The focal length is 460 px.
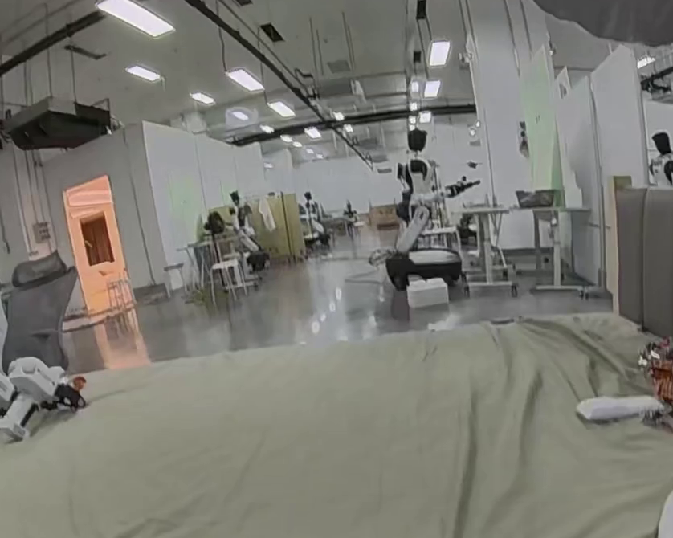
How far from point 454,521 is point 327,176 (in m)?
7.670

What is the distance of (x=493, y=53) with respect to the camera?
5584 mm

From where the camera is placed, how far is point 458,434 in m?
0.615

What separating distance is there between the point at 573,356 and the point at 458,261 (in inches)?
129.30

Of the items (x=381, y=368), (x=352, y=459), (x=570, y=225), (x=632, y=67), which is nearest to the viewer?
(x=352, y=459)

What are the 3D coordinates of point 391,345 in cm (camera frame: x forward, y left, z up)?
(109.8, -13.4, -18.4)

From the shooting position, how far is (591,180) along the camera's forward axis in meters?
3.298

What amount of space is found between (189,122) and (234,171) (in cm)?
118.7

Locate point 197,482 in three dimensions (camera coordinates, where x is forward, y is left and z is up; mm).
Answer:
(579, 204, -294)

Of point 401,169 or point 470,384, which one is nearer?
point 470,384

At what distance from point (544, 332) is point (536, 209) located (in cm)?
297.3

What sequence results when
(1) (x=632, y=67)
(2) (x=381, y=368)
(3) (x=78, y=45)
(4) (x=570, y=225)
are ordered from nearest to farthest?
(2) (x=381, y=368) → (1) (x=632, y=67) → (4) (x=570, y=225) → (3) (x=78, y=45)

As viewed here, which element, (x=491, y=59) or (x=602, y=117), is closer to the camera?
(x=602, y=117)

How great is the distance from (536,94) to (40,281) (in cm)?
414.4

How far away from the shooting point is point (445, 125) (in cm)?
734.5

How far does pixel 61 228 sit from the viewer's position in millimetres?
7038

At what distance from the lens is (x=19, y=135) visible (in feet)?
19.350

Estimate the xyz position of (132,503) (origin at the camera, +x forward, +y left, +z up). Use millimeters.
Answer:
(538, 293, -310)

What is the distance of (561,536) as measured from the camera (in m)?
0.365

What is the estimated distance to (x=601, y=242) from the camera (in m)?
3.224

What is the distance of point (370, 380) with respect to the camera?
2.909ft

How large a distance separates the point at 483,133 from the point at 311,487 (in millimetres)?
5888

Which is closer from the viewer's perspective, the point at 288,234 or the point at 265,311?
the point at 265,311
